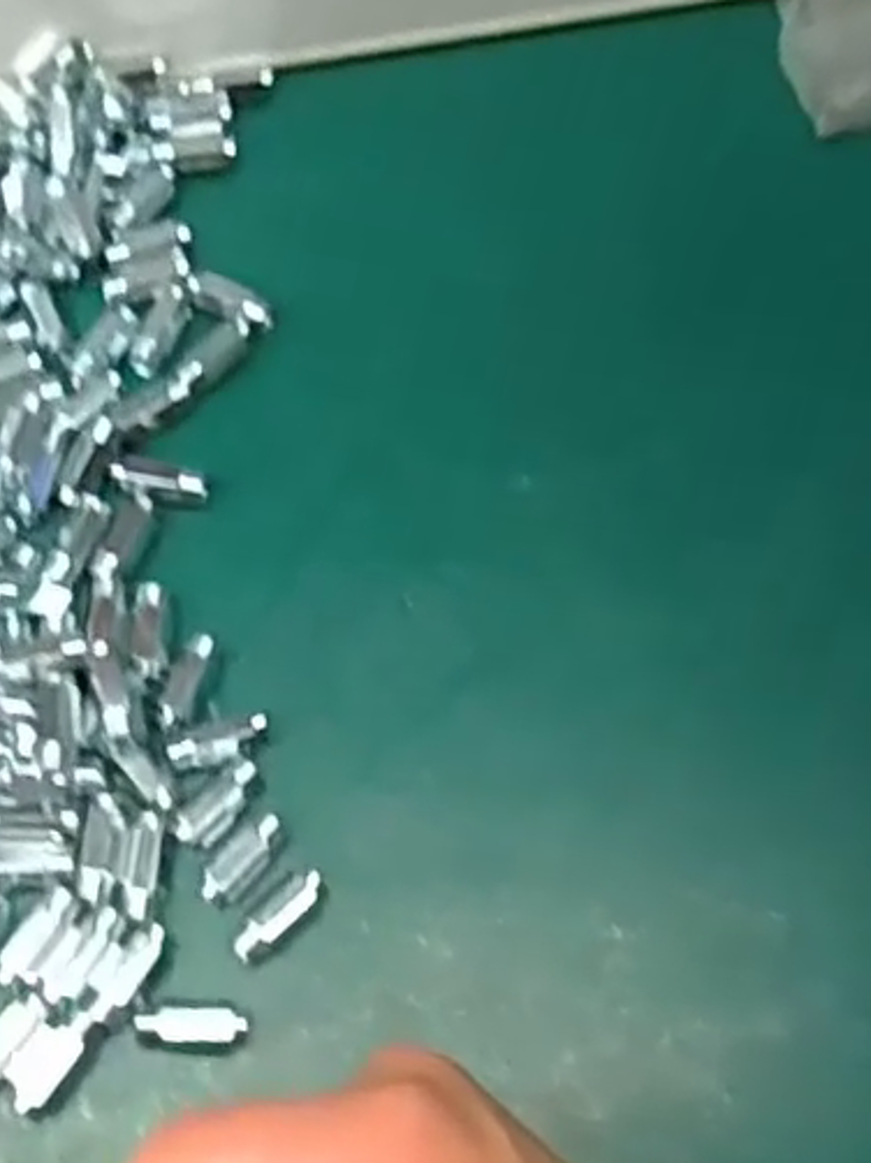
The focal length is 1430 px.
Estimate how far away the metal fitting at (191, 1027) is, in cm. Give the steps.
Edge pixels: (133, 1026), (249, 1027)
Physical size ≈ 2.9 cm
Apparent size = sqrt((249 - 133)^2 + (1027 - 1026)^2) = 116 px
Distance = focal length * physical size / apparent size = 1430 * 2.9 / 116 = 35.8 cm
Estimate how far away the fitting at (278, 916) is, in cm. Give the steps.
Edge pixels: (235, 955), (321, 874)
Physical size ≈ 3.0 cm
Apparent size = sqrt((321 - 235)^2 + (955 - 874)^2) = 118 px
Distance = focal length * physical size / apparent size = 1430 * 3.0 / 118 = 36.4 cm
